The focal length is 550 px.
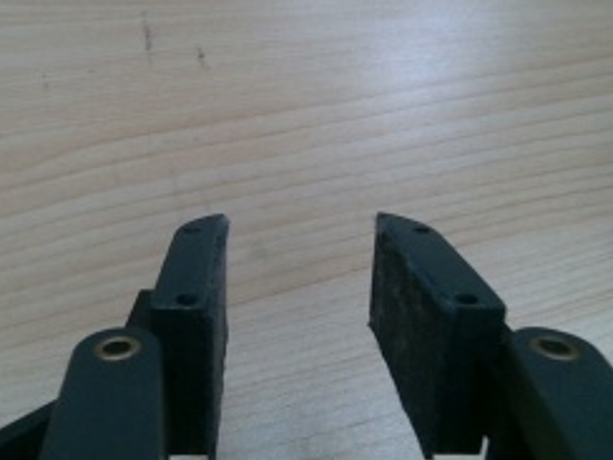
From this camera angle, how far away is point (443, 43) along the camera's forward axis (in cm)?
24.9

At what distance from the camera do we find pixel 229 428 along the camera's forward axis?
0.14 meters

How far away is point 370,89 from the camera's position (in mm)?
225

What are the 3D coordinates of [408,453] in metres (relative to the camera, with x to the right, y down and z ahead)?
(0.025, 0.056, 0.139)

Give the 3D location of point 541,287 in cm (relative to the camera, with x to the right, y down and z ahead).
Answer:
(7.0, 1.8, 17.4)

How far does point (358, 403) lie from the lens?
0.477ft

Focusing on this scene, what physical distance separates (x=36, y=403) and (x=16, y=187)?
3.06 inches

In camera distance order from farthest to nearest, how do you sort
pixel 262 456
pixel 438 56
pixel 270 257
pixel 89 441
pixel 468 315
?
pixel 438 56, pixel 270 257, pixel 262 456, pixel 468 315, pixel 89 441

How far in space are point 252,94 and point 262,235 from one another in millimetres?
69

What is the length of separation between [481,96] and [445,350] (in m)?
0.17

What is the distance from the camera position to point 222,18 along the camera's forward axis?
0.805 ft

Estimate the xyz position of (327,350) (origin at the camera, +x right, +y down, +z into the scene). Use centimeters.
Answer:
(0.5, 3.3, 15.3)

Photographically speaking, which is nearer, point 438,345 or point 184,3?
point 438,345

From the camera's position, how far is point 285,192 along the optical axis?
187 millimetres

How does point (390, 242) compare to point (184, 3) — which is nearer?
point (390, 242)

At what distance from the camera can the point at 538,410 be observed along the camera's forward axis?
0.212 feet

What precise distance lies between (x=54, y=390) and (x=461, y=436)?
0.10 meters

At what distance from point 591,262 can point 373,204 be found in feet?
0.23

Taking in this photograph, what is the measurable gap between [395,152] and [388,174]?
12 millimetres

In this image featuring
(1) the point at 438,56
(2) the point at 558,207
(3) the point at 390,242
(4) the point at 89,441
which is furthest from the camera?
(1) the point at 438,56

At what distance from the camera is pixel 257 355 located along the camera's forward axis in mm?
150

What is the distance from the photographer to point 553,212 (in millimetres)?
194

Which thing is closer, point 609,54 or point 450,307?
point 450,307
